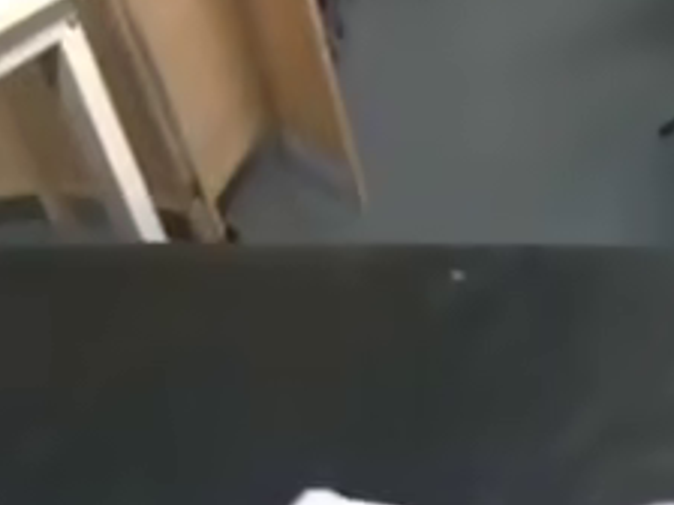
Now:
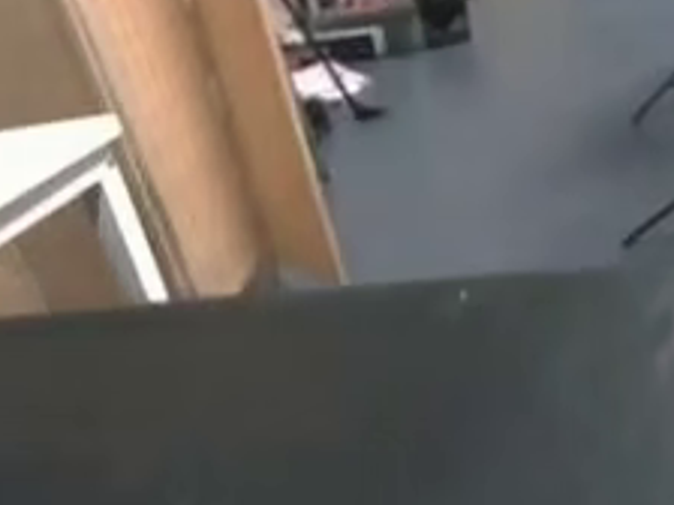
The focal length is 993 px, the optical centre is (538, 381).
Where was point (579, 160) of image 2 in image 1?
[617, 32]
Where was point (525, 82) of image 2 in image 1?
out of view
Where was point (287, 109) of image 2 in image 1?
out of view
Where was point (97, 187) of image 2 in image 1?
[55, 50]
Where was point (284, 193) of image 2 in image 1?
[290, 54]
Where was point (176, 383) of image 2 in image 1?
[59, 380]
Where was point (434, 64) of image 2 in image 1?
out of view
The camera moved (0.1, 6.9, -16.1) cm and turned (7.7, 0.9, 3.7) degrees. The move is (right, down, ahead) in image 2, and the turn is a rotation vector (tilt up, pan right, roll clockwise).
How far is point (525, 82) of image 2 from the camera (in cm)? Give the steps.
Same point in image 1: out of view, so can't triangulate
Estimated depth ≈ 406.7 cm
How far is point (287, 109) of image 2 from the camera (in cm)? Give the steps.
Same point in image 1: out of view, so can't triangulate
Estimated depth ≈ 217.0 cm
